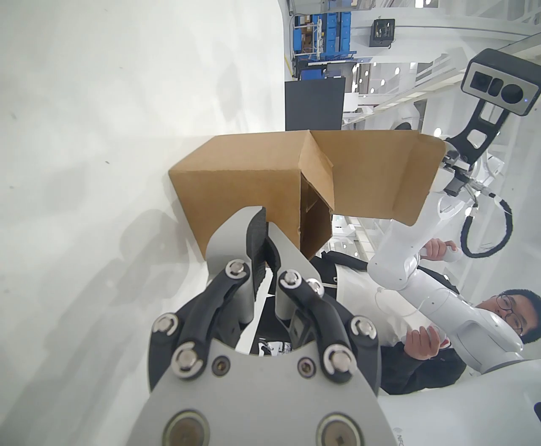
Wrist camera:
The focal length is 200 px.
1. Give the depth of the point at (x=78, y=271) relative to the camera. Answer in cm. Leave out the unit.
7.5
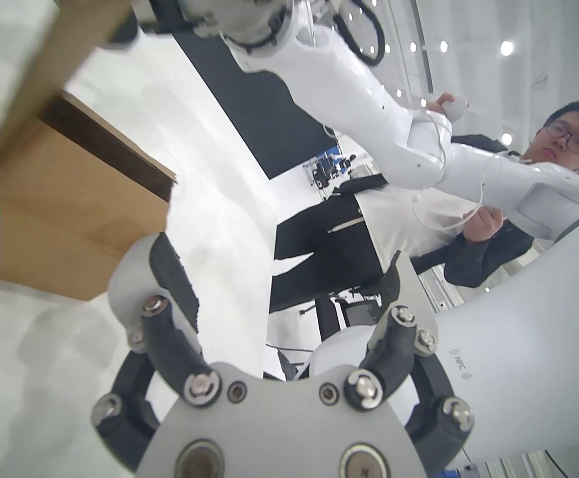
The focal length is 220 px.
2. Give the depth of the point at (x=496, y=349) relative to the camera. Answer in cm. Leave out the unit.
25.7
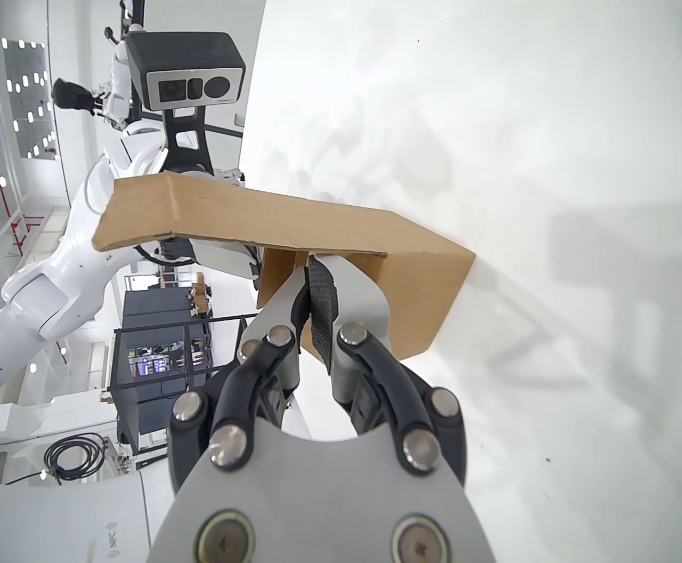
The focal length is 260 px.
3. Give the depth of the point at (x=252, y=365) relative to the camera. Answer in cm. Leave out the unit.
7.6
